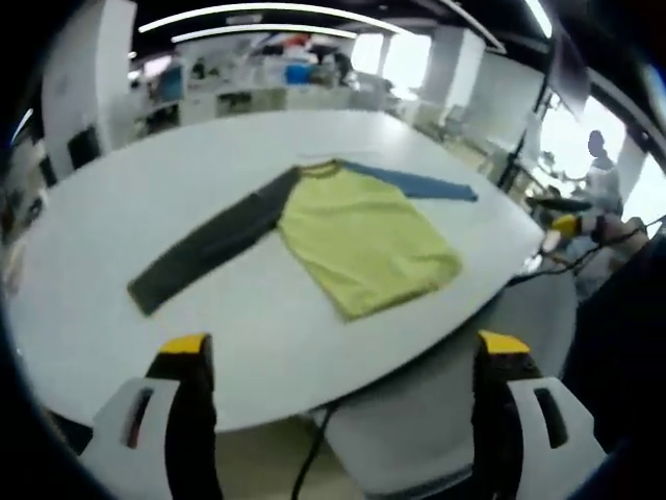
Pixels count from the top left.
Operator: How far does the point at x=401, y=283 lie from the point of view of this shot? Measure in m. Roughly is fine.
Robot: 0.34 meters.
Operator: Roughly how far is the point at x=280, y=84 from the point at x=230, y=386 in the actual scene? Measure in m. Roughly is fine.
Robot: 2.60 meters.
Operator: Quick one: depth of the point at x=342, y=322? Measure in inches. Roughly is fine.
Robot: 11 inches.
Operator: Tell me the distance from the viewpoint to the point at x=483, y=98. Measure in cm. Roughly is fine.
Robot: 338 centimeters.
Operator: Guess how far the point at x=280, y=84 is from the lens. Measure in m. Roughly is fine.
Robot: 1.89 meters.
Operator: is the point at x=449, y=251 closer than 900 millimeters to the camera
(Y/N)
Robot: Y.
